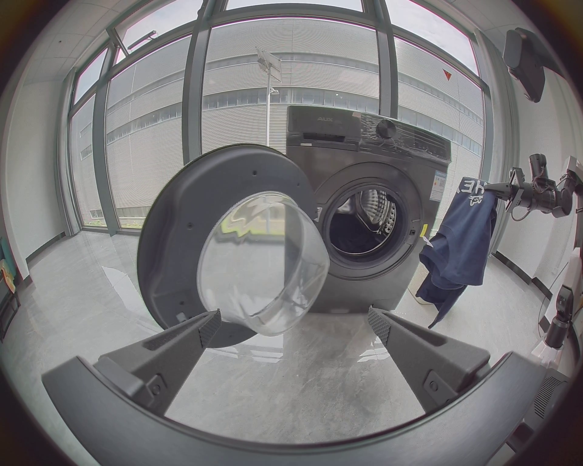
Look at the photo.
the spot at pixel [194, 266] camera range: 20.0 centimeters
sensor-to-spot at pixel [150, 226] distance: 15.3 centimeters
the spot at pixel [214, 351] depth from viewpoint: 50.3 centimeters
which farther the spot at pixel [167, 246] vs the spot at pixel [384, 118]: The spot at pixel [384, 118]
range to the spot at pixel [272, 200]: 28.7 centimeters
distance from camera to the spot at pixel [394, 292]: 63.0 centimeters
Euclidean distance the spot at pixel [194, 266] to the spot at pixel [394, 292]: 78.7 centimeters
